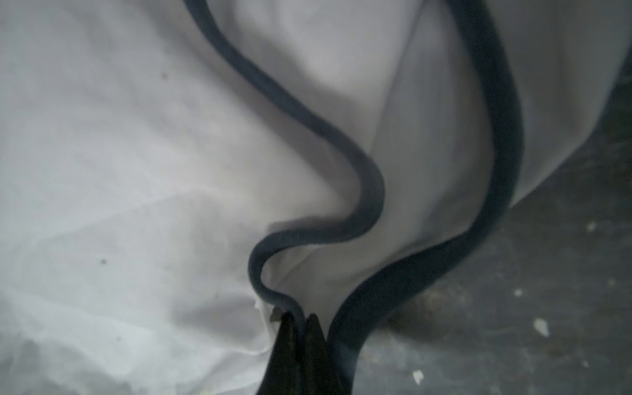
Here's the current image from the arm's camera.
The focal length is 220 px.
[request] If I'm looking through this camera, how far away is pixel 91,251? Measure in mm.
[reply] 78 mm
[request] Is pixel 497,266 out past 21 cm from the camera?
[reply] no
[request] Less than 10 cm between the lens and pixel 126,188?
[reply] yes
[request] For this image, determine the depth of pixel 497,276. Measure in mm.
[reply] 86 mm
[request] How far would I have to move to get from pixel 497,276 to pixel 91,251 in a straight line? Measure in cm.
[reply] 15.1 cm
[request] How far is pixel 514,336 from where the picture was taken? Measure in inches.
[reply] 3.4 in
